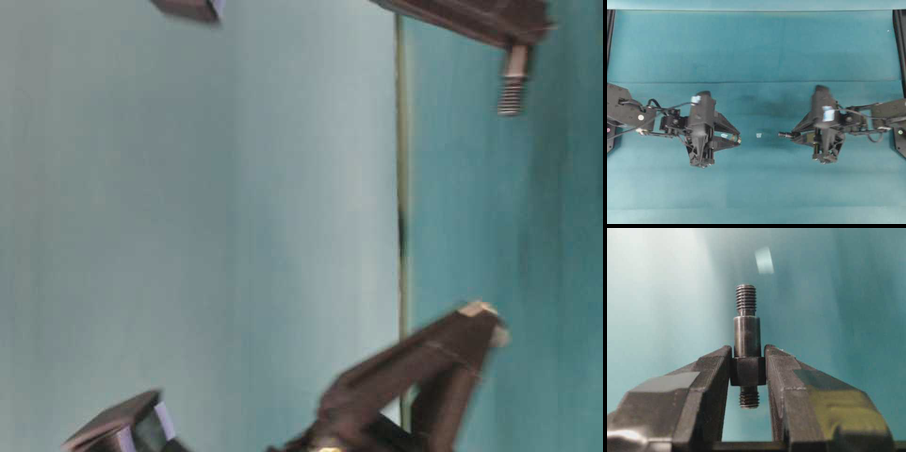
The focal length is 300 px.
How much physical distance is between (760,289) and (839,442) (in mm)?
182

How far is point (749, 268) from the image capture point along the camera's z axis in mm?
236

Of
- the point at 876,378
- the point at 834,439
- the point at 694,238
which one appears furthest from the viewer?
the point at 694,238

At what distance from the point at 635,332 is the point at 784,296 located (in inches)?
4.65

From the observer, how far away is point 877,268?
0.741 feet

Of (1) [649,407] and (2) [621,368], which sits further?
(2) [621,368]

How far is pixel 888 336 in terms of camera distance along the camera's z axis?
0.215 meters

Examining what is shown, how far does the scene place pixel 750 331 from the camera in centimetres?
15.7

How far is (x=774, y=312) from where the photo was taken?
0.227m

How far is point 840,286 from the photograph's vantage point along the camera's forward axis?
226mm

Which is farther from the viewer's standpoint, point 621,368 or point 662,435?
point 621,368

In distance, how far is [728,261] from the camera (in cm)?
23.9

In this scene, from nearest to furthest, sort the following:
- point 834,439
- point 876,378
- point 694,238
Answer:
point 834,439 < point 876,378 < point 694,238

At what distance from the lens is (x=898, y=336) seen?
0.214 meters

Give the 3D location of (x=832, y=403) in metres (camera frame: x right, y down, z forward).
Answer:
(0.019, 0.014, 0.073)

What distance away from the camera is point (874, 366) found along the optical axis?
8.32 inches

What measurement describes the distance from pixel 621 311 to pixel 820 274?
0.518 feet

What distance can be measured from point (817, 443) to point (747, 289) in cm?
11.0

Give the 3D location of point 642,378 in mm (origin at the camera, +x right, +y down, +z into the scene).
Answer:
(-84, 26, 228)

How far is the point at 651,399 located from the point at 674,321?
0.549 ft

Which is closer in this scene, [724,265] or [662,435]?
[662,435]

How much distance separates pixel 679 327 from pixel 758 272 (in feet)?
0.242

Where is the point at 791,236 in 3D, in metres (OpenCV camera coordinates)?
(0.029, -0.084, 0.238)
